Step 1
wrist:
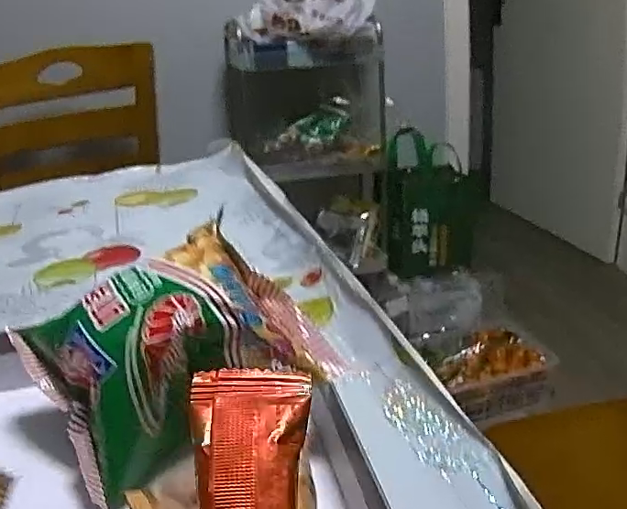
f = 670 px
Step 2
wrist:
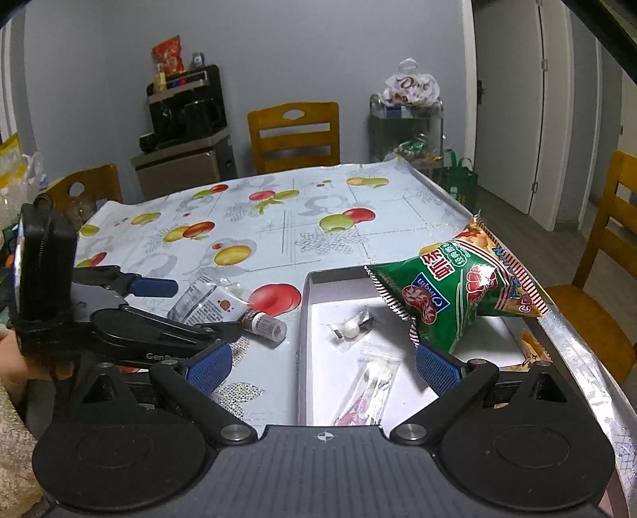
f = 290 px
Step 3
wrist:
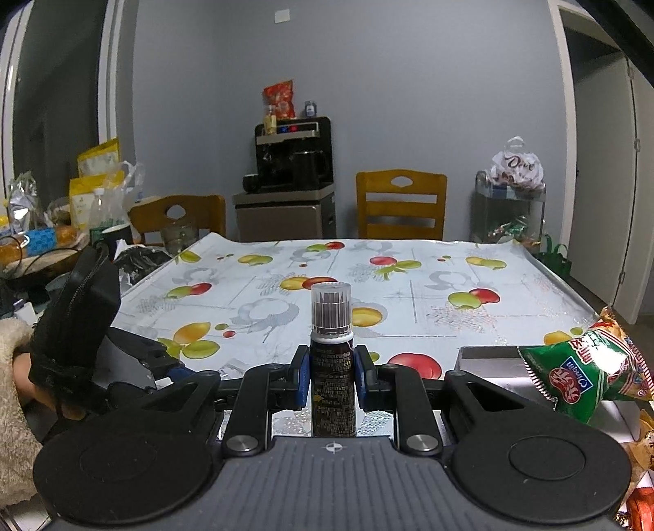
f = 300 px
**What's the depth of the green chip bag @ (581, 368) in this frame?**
7.0 in

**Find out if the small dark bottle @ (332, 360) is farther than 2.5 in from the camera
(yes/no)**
Yes

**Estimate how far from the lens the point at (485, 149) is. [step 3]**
52.2 in

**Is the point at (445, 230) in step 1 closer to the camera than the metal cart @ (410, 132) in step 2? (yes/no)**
No

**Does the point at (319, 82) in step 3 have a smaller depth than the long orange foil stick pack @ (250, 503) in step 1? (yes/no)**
No

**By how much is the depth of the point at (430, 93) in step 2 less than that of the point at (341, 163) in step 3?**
15.4 in

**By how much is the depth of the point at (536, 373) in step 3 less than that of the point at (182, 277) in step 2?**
6.2 in

